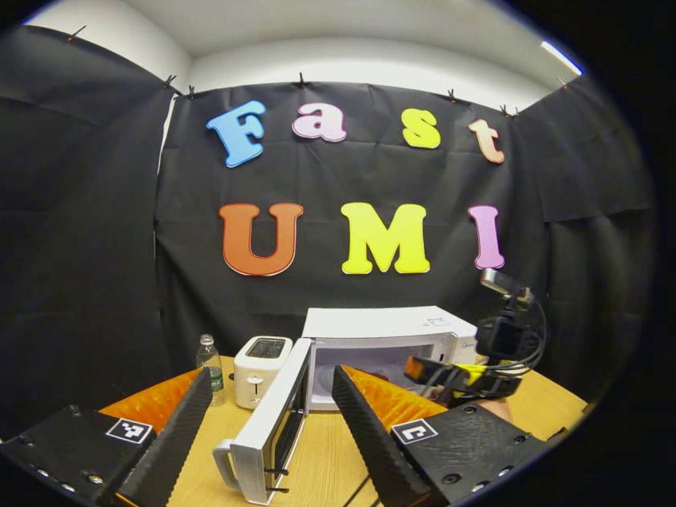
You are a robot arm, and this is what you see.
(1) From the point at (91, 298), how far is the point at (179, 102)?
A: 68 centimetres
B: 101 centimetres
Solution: B
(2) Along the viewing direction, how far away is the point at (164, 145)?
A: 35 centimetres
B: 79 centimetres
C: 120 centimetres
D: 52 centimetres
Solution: B
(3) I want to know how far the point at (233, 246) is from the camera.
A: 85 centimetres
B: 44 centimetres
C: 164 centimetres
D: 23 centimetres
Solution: A
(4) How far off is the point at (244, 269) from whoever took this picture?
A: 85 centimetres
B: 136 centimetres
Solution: A
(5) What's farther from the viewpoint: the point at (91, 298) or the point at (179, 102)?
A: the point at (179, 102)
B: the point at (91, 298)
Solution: A
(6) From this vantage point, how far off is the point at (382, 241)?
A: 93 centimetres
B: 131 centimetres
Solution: A
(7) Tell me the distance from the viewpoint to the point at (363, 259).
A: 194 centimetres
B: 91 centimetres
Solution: B
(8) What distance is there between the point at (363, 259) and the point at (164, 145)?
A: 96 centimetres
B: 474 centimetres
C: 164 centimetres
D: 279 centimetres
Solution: A
